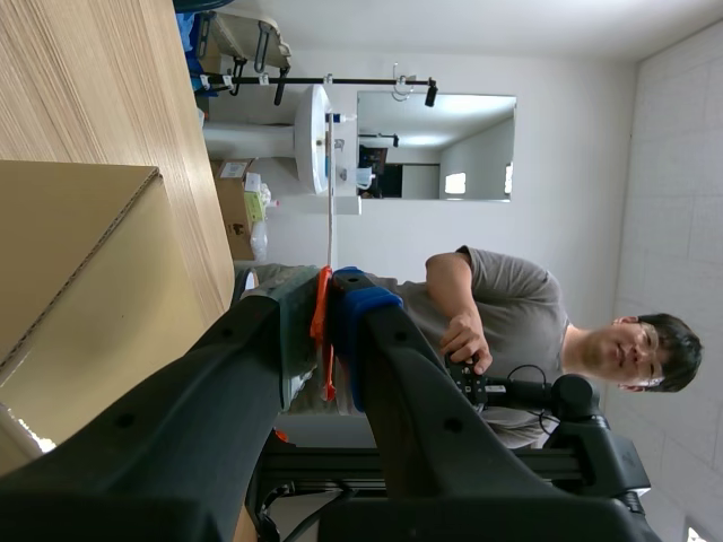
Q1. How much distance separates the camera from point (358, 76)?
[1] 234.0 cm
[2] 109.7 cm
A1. [1] 234.0 cm

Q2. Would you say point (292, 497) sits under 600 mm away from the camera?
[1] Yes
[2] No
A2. [2] No

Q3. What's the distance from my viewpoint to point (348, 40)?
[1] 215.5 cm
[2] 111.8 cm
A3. [1] 215.5 cm

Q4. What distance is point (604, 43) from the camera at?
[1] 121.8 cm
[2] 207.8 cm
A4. [2] 207.8 cm

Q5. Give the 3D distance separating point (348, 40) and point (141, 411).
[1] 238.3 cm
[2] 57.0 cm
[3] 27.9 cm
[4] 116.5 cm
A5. [1] 238.3 cm

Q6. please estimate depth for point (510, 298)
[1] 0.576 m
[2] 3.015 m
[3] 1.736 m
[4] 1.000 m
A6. [4] 1.000 m

